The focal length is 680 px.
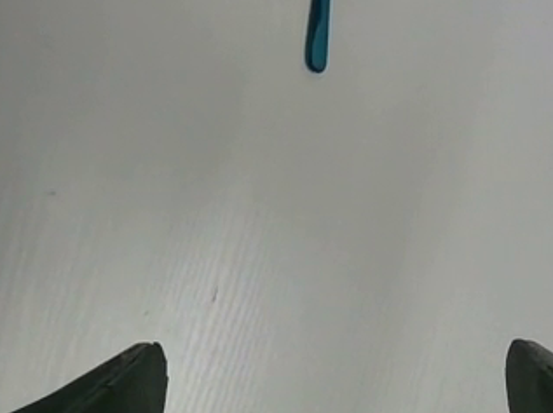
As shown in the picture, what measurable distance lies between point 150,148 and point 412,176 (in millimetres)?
142

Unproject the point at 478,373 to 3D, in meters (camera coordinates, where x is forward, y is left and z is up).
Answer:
(0.398, -0.123, -0.101)

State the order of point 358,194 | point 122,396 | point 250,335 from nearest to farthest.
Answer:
point 122,396
point 250,335
point 358,194

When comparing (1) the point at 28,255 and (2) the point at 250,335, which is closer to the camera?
(1) the point at 28,255

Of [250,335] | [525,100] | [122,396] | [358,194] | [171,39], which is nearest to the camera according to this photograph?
[122,396]

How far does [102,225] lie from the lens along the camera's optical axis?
29.5cm

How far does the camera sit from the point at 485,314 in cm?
39.6

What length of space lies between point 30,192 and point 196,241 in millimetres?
72

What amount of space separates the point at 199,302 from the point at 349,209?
0.090 m

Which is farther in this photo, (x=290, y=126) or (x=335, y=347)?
(x=335, y=347)

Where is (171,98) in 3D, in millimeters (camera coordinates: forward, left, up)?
(304, 45, 46)

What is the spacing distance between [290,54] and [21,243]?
145 mm

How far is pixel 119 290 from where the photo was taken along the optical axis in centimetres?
30.0

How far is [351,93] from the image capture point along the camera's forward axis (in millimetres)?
342

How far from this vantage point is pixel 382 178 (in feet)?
1.165

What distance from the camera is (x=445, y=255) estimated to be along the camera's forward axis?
0.379 metres

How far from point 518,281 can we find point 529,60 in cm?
13.2

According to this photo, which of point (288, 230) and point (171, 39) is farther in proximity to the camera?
point (288, 230)

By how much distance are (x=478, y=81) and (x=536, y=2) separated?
6.3 cm

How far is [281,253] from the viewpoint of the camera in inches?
13.06

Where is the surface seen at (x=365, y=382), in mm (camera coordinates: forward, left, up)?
(361, -48, -96)

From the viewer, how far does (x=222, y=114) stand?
31.4 cm

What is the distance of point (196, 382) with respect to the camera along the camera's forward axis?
317mm
